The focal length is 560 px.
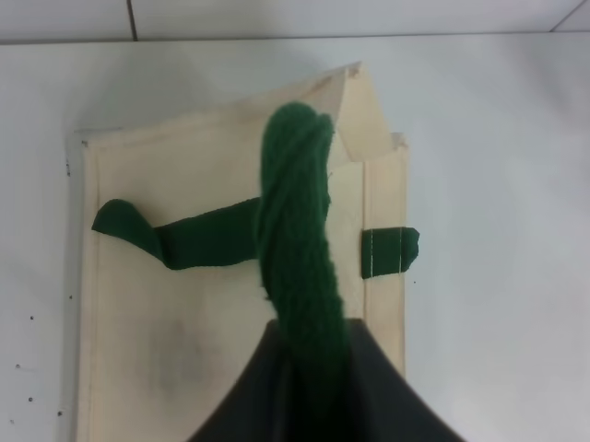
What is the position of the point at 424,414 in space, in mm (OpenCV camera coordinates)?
(19, 30, 88)

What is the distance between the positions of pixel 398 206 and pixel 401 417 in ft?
1.239

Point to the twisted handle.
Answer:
(300, 239)

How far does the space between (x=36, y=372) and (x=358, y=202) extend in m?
0.266

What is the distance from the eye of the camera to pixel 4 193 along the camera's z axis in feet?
1.365

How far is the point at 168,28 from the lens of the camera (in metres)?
0.440

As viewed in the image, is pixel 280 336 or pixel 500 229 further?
pixel 500 229

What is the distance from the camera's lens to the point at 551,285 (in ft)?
1.573

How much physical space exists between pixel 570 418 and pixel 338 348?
17.44 inches

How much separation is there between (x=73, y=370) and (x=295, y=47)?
12.13 inches

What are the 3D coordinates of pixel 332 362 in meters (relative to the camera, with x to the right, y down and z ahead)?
(0.006, 0.025, 0.101)

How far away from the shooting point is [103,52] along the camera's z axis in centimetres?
44.6

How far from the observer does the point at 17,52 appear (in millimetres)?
434

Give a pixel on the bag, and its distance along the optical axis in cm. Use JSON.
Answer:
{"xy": [204, 305], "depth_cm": 41.7}

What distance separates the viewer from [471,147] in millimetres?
488

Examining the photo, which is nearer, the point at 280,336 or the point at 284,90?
the point at 280,336

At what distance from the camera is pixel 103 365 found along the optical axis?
1.337ft

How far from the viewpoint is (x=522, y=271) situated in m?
0.477
